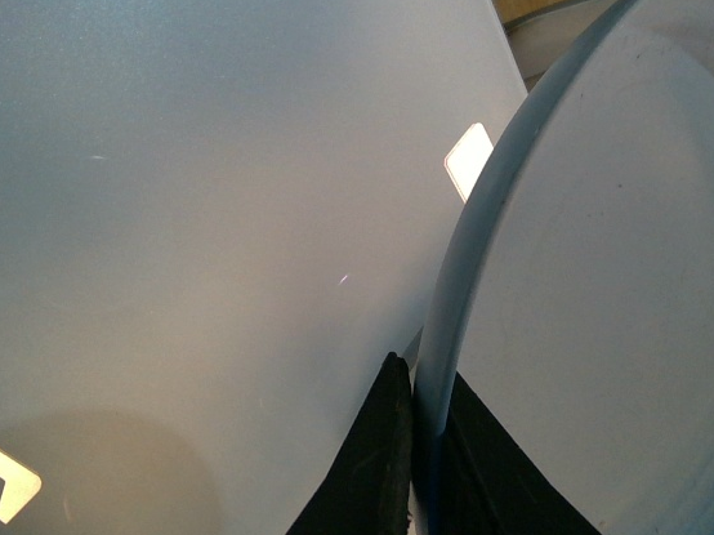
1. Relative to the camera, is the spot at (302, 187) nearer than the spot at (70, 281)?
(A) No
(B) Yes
(A) No
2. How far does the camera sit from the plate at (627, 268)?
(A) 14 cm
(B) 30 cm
(A) 14 cm
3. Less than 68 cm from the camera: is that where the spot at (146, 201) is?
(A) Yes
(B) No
(A) Yes
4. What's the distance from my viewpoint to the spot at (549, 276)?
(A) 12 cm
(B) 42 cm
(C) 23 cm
(A) 12 cm
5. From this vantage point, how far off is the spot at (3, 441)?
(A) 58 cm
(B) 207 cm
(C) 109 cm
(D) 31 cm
(D) 31 cm
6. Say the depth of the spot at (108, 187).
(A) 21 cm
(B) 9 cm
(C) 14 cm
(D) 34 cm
(D) 34 cm
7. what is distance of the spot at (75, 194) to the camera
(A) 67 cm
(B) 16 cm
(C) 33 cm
(C) 33 cm
